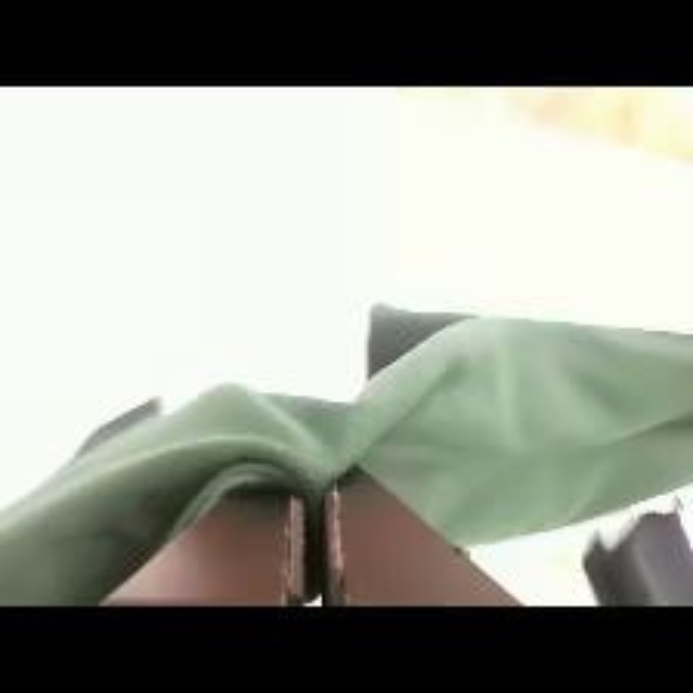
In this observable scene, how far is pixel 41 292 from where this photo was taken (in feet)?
1.643

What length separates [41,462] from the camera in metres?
0.463

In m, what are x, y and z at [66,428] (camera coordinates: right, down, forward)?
(-0.166, 0.045, 0.481)

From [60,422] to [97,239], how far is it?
136mm

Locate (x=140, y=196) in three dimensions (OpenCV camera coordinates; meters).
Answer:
(-0.134, -0.119, 0.545)

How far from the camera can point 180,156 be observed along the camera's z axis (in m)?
0.556

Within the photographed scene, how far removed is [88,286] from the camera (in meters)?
0.521

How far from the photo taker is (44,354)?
49.0 cm

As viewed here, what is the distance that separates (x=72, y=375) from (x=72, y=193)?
0.427 feet

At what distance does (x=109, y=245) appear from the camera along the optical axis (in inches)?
21.02

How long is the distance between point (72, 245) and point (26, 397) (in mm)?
115

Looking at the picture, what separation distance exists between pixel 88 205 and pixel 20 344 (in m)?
0.114

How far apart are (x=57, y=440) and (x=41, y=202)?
165 millimetres

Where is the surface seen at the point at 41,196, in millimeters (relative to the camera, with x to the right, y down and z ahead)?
(-192, -111, 508)

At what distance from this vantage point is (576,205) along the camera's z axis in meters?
0.606

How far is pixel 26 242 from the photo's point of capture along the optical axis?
500 mm

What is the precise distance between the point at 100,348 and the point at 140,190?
0.122 metres

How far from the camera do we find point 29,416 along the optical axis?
0.469m
